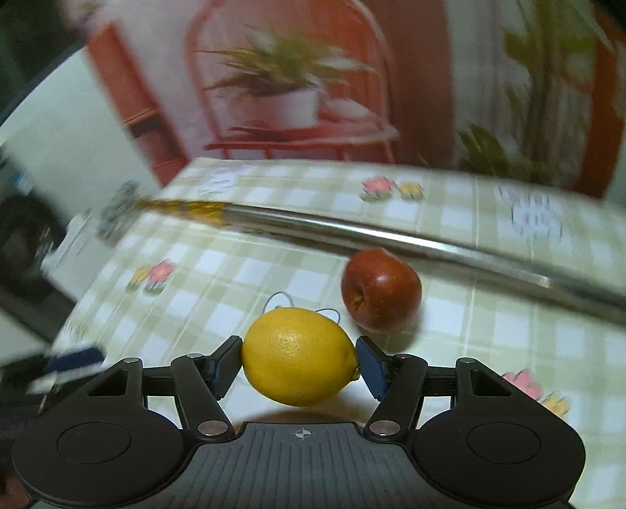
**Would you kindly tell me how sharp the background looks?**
Somewhat blurry.

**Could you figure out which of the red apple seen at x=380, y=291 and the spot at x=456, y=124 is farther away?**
the spot at x=456, y=124

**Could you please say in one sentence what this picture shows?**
The picture shows a black gripper holding a lemon, with an apple and a metal rod on a checked covering behind it.

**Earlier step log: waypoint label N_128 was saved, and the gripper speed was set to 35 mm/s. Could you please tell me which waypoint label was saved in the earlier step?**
N_128

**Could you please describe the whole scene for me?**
A black gripper holds a yellow lemon above a surface with a green and white checked covering decorated with flowers. A reddish-brown apple and a long metallic rod lie on the covering. Behind them is a picture of a potted plant on a red chair, and a dark, blurry area is visible at the left.

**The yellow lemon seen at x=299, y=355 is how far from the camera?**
121 mm

